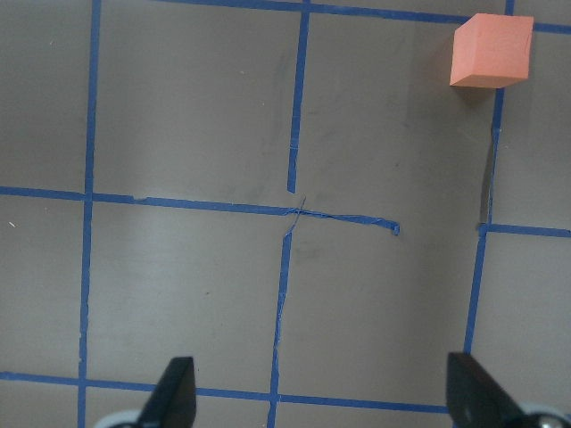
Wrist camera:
fingertips to the orange block ... 39.9 cm.
